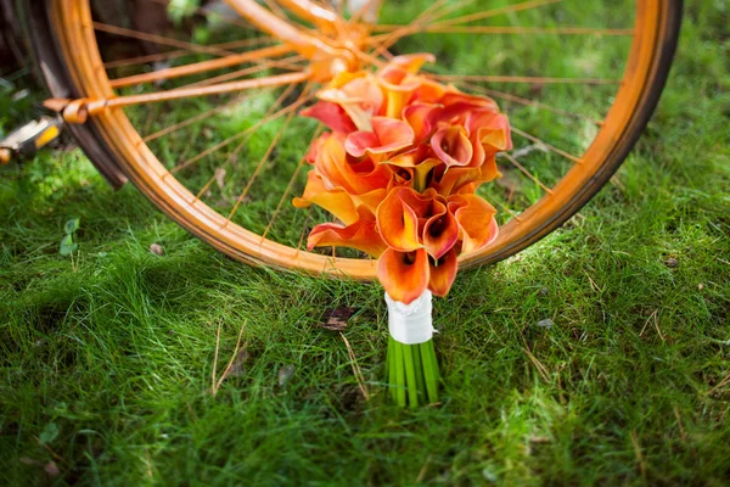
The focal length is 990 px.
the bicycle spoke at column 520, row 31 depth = 108.0 centimeters
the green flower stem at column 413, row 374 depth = 86.4 centimeters
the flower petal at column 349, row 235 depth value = 87.6 centimeters
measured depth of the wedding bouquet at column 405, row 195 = 86.2 centimeters
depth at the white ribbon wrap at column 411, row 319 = 83.8 centimeters
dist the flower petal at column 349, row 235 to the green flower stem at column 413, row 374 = 13.3 centimeters
